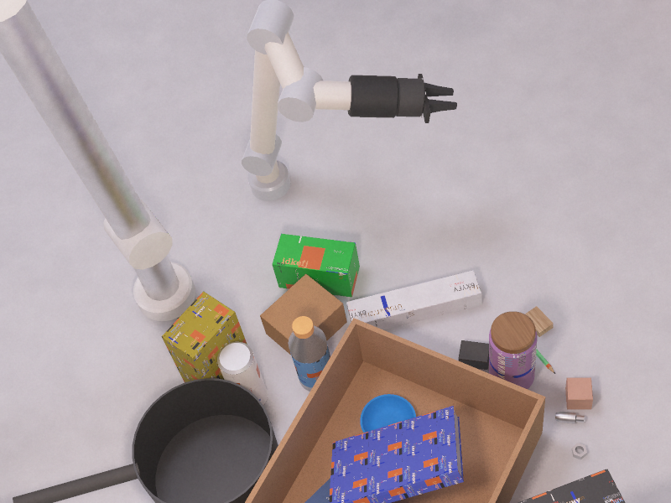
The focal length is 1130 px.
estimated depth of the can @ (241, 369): 1.62 m
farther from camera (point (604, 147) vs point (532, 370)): Point (604, 147)
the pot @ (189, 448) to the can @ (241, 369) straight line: 0.18 m
